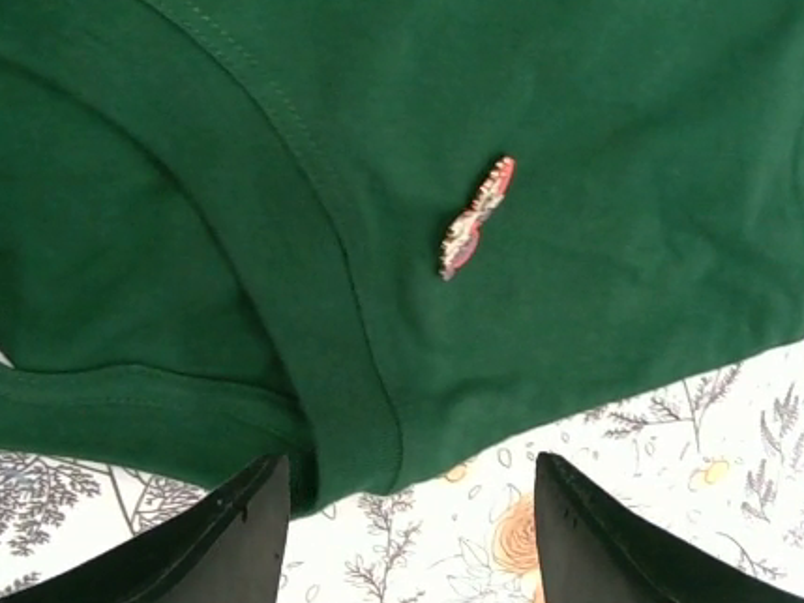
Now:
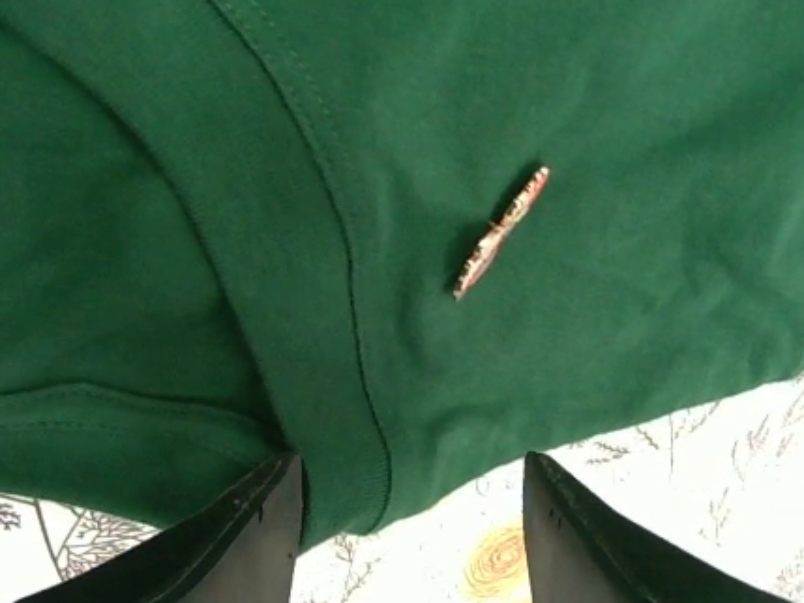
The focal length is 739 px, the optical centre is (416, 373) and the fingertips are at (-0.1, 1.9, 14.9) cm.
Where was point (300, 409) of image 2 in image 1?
[314, 382]
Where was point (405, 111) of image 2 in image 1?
[370, 120]
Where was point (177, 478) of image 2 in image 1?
[218, 448]
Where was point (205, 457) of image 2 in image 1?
[241, 429]
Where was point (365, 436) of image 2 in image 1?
[375, 405]
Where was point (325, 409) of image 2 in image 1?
[336, 382]
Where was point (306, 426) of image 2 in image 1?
[320, 396]
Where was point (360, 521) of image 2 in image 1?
[377, 481]
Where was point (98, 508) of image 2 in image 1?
[160, 476]
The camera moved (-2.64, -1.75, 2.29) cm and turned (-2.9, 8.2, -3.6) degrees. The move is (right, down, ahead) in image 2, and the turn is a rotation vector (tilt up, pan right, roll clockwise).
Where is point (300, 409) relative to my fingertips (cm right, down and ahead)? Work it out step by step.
Same point in image 1: (314, 382)
Lens distortion: small
Without the rotation = (314, 382) rotated by (2.9, -8.2, 3.6) degrees = (204, 334)
Parallax in x = 204 − 300 = -96 px
Pixels from centre = 204 − 416 = -212 px
Depth = (focal length × move right − pixels from centre × move ahead) ÷ parallax = (739 × (-2.64) − (-212) × 2.29) ÷ (-96) = (-1950.96 − (-485.48)) ÷ (-96) = -1465.48 ÷ (-96) = 15.3 cm
Right of the camera = (x − centre x) × depth ÷ focal length = (300 − 416) × 15.3 ÷ 739 = -2.4 cm
Down from the camera = (y − centre y) × depth ÷ focal length = (409 − 373) × 15.3 ÷ 739 = 0.7 cm
From the fingertips = (right, down, depth) − fingertips = (-2.4, 0.7, 15.3) − (-0.1, 1.9, 14.9) = (-2.3, -1.2, 0.4) cm
Between the fingers? maybe
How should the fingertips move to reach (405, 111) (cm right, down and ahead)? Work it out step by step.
Same point in image 1: (370, 120)
Lens distortion: small
Without the rotation = (370, 120) rotated by (2.9, -8.2, 3.6) degrees = (278, 66)
Parallax in x = 278 − 405 = -127 px
Pixels from centre = 278 − 416 = -138 px
Depth = (focal length × move right − pixels from centre × move ahead) ÷ parallax = (739 × (-2.64) − (-138) × 2.29) ÷ (-127) = (-1950.96 − (-316.02)) ÷ (-127) = -1634.94 ÷ (-127) = 12.9 cm
Right of the camera = (x − centre x) × depth ÷ focal length = (405 − 416) × 12.9 ÷ 739 = -0.2 cm
Down from the camera = (y − centre y) × depth ÷ focal length = (111 − 373) × 12.9 ÷ 739 = -4.6 cm
From the fingertips = (right, down, depth) − fingertips = (-0.2, -4.6, 12.9) − (-0.1, 1.9, 14.9) = (-0.1, -6.5, -2.0) cm
Between the fingers? no
